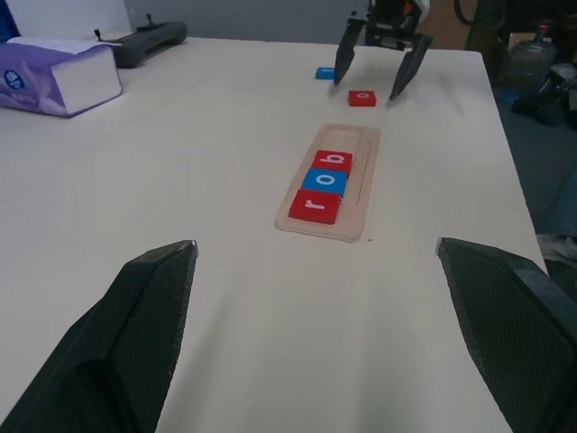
**Question:** In this picture, how far from the camera is the surface at (188, 81)?
(1) 1.078m (2) 0.523m (3) 0.254m (4) 0.123m
**Answer:** 2

**Question:** Could you check which is nearer to the camera, the blue block at pixel (325, 74) or the surface at (97, 62)?
(1) the surface at (97, 62) (2) the blue block at pixel (325, 74)
**Answer:** 1

**Question:** What is the direct line distance between the surface at (188, 81) and the blue block at pixel (325, 74)?
(1) 0.201m (2) 0.363m
**Answer:** 1

**Question:** From this vantage point, how far off is the surface at (485, 114)?
(1) 0.202m (2) 0.412m (3) 0.099m
**Answer:** 2

**Question:** What's the z-distance of the surface at (88, 156) from the camera?
(1) 0.341m (2) 0.168m (3) 0.694m
**Answer:** 1

**Question:** What depth would a depth sensor at the camera report for the surface at (554, 347)?
(1) 0.060m (2) 0.103m (3) 0.021m (4) 0.036m
**Answer:** 1

**Question:** Now find how far the surface at (366, 270) is from the surface at (97, 62).
(1) 0.297m (2) 0.427m
**Answer:** 2

